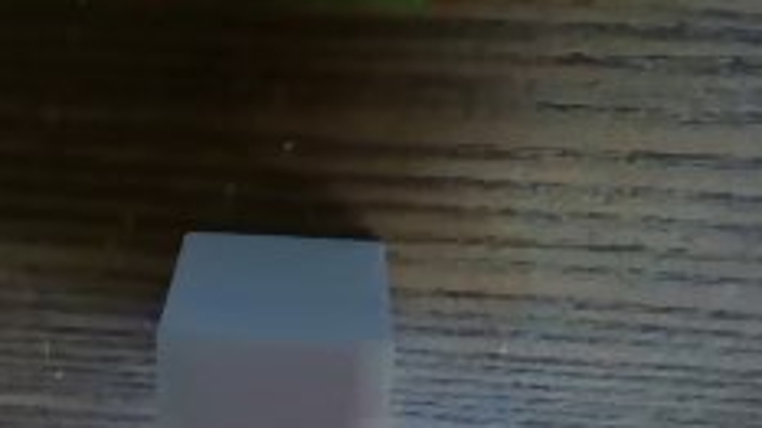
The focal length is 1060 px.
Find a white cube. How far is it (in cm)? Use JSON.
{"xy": [276, 338], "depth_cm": 11.6}
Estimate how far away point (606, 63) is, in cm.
12.6
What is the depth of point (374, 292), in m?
0.125
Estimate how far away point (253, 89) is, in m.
0.129
